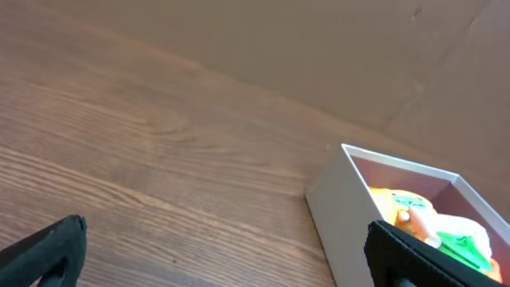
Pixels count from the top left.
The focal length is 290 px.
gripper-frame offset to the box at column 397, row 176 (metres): right by 0.221 / down by 0.148 / forward by 0.239
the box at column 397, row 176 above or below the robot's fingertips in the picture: above
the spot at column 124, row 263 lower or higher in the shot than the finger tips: lower
